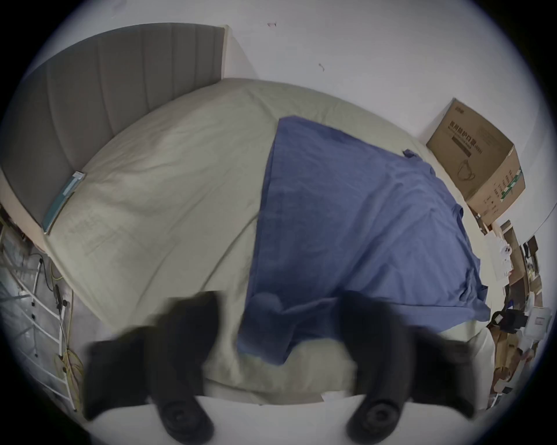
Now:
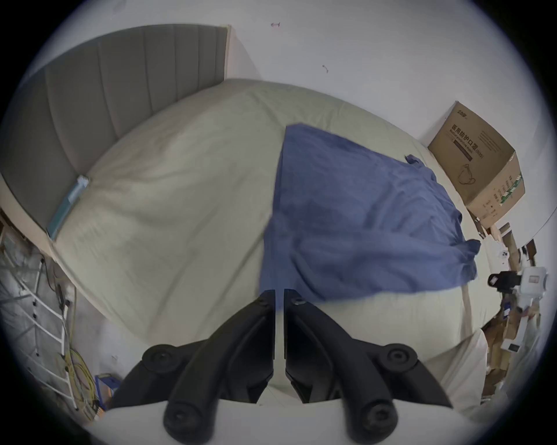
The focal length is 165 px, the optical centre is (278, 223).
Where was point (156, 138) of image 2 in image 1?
[150, 133]
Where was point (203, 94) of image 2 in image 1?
[199, 92]
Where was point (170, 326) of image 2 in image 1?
[149, 317]
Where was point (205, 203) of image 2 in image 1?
[193, 191]
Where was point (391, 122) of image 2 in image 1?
[388, 120]
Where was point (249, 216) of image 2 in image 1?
[237, 204]
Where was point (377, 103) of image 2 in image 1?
[374, 100]
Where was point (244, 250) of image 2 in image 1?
[230, 238]
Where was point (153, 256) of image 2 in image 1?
[137, 244]
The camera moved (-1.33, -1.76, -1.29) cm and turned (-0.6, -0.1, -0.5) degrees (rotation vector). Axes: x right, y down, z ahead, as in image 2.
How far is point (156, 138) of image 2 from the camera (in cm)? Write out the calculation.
Match in image 1: (150, 133)
Lens distortion: too large to triangulate
Depth ≈ 28.9 cm
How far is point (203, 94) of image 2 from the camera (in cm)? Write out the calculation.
Match in image 1: (199, 92)
Lens distortion: too large to triangulate
Depth ≈ 49.4 cm
